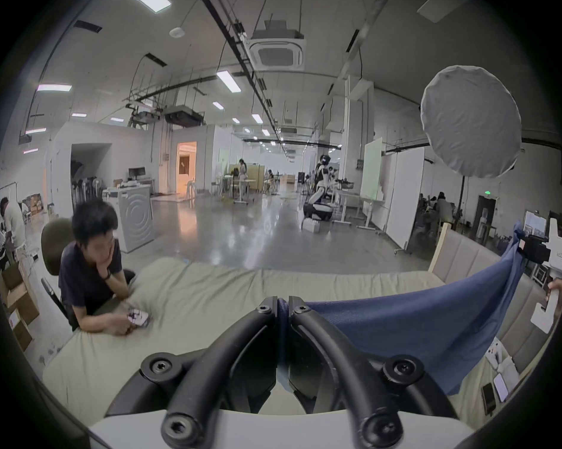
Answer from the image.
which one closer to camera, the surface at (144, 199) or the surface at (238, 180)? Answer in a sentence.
The surface at (144, 199) is in front.
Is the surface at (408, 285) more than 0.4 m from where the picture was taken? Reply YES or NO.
YES
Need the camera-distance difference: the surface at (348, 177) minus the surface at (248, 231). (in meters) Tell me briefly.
Looks like 2.26 m.
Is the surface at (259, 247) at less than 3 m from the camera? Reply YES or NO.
YES
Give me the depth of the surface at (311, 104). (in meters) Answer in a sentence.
I'd estimate 5.88 m.
